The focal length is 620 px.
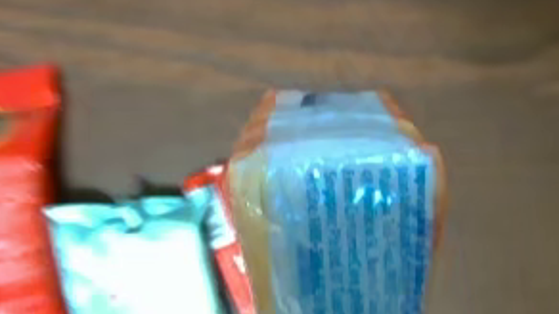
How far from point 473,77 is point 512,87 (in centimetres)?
2.1

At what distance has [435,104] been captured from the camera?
0.322 metres

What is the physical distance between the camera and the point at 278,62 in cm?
33.1

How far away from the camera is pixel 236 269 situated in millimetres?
322

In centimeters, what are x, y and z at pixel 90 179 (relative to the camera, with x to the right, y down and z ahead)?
(-10.0, 1.2, 34.1)

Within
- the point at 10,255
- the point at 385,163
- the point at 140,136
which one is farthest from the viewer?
the point at 140,136

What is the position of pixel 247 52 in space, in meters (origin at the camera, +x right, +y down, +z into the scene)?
(-0.016, -0.055, 0.333)

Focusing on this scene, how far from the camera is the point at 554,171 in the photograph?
0.314 m

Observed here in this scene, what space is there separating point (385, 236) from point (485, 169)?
0.875 ft

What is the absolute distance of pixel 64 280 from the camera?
31.9cm

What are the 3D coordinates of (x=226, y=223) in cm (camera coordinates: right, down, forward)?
(-2.6, 3.4, 32.3)

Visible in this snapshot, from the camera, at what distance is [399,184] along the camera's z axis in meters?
0.069

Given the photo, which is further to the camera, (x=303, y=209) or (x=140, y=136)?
(x=140, y=136)

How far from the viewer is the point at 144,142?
338 millimetres

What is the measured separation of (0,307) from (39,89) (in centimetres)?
11.2

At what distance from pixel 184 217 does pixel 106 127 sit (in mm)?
69

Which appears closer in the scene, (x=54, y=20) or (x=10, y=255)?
(x=10, y=255)

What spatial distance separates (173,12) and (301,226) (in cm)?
28.7

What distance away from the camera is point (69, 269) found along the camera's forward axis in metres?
0.318

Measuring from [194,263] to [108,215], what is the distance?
0.169ft

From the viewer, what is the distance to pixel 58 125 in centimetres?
34.1

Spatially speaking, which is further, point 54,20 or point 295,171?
point 54,20

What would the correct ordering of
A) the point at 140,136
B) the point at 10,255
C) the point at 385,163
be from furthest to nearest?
the point at 140,136 → the point at 10,255 → the point at 385,163
